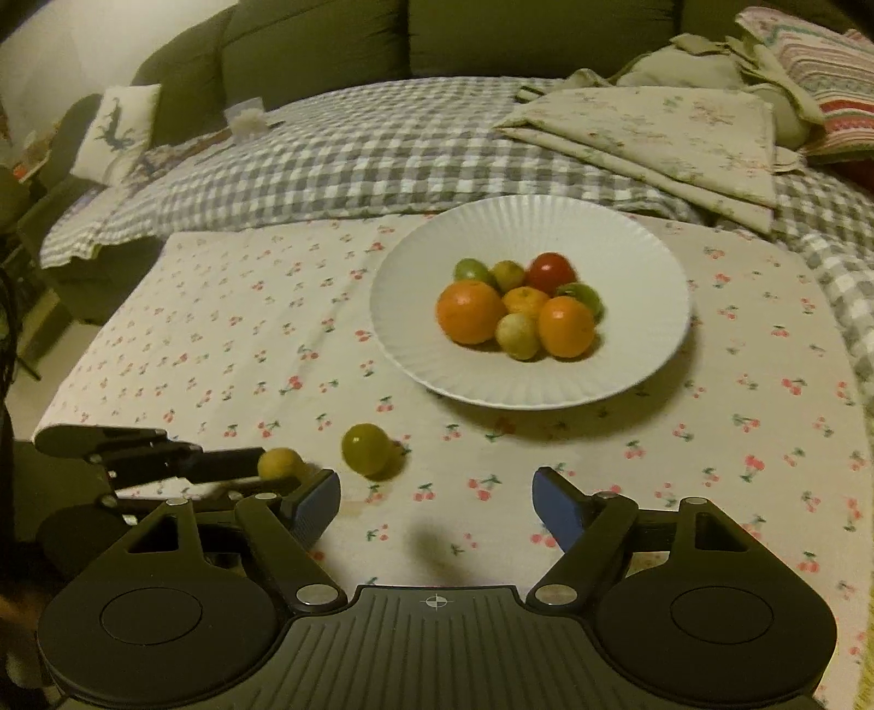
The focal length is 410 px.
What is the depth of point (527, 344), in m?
0.23
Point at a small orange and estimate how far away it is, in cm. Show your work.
Position in the image: (471, 309)
Opposite edges: (453, 340), (485, 283)
Size in the image = sqrt((485 - 453)^2 + (340 - 283)^2) = 65 px
True size: about 3.9 cm
Distance = focal length * true size / size in the image = 410 * 3.9 / 65 = 24.6 cm
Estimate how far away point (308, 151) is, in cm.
43.3
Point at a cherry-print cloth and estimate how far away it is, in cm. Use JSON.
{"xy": [244, 341], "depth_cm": 32.3}
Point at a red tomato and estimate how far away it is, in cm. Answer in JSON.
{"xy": [550, 270], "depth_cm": 25.7}
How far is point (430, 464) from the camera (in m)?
0.22
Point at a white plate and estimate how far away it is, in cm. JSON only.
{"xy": [638, 279], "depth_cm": 24.9}
